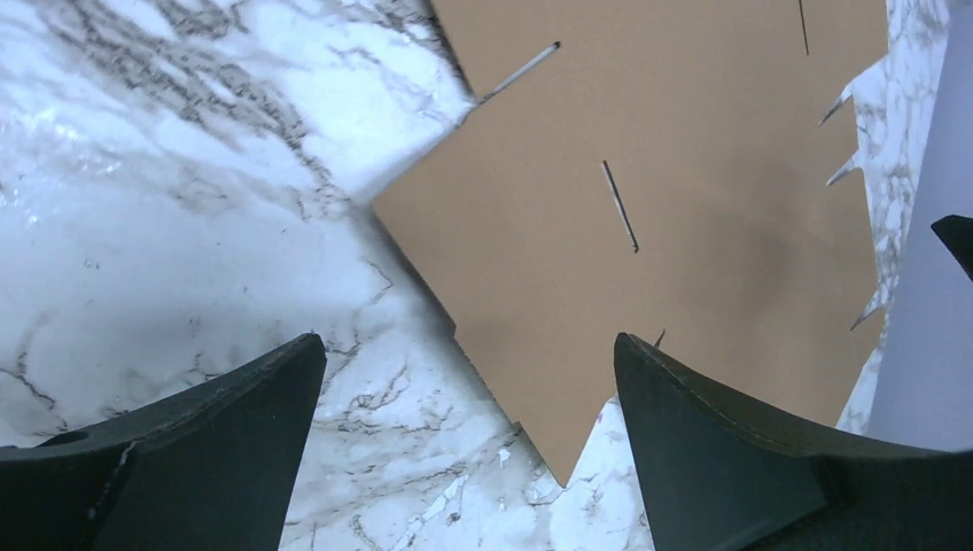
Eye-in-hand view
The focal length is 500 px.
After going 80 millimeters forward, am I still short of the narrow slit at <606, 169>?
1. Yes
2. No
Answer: 1. Yes
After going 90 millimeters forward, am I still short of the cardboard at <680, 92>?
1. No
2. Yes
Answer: 2. Yes
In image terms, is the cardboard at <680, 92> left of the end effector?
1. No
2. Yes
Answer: 1. No
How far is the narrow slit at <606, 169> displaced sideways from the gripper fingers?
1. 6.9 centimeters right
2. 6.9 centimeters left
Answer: 1. 6.9 centimeters right
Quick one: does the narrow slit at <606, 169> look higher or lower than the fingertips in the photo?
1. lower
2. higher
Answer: 2. higher
